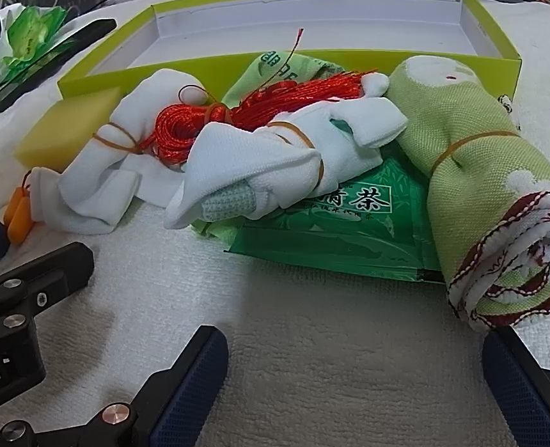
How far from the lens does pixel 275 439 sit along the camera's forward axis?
0.328ft

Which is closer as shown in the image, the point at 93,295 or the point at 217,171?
the point at 217,171

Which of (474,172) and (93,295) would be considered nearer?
(474,172)

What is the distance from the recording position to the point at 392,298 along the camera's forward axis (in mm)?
124

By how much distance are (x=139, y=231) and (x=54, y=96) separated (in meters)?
0.229

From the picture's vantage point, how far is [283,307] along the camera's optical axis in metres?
0.129

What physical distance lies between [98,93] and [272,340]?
180 mm

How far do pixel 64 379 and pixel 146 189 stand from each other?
8.9 cm

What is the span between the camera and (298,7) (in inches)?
11.65

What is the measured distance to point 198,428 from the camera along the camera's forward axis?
0.092m

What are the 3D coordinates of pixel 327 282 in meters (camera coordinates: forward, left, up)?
(0.133, -0.018, -0.020)

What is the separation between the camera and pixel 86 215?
0.535ft

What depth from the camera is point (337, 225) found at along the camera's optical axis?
131 mm

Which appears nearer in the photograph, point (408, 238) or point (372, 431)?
point (372, 431)

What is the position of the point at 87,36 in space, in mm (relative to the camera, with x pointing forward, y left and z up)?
(359, 213, 197)

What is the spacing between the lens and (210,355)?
0.103 metres

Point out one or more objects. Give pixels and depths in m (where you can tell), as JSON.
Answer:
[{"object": "lime-green tray", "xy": [111, 71]}, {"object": "green tea packet", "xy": [347, 222], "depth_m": 0.132}, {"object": "yellow sponge", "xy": [63, 123], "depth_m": 0.198}, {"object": "rolled green towel", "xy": [489, 185], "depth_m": 0.096}]

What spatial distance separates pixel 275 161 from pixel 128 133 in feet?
0.304
